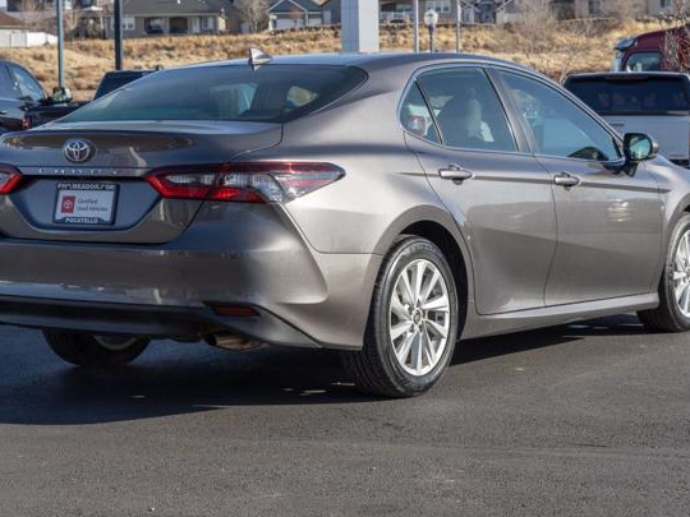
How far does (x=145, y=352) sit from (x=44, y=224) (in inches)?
76.4

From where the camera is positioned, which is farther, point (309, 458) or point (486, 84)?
point (486, 84)

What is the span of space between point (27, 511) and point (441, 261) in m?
2.66

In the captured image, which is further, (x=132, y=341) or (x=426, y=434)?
(x=132, y=341)

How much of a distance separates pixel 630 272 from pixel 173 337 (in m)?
3.20

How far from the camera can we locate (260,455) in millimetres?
5540

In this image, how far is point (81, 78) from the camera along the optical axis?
7574 cm

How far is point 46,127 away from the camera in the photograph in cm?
658

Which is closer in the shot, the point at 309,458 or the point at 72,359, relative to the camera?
the point at 309,458

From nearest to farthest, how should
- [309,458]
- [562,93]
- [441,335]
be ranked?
[309,458] < [441,335] < [562,93]

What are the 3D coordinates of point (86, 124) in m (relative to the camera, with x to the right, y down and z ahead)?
(-1.18, -0.61, 6.48)

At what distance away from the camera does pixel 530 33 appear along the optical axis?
77692 mm

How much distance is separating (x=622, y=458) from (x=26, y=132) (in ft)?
9.96

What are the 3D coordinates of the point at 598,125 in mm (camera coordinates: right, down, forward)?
(1491, -781, 8335)

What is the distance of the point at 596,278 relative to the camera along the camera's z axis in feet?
25.9

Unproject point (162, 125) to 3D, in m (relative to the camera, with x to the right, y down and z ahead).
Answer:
(-0.80, -0.59, 6.26)

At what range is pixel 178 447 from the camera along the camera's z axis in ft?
18.6

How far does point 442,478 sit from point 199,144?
1817mm

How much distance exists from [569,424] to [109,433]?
197cm

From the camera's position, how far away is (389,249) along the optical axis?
642 centimetres

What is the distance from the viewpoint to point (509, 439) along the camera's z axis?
581 centimetres

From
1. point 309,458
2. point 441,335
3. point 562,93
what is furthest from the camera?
point 562,93

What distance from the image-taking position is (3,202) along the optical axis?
6422mm
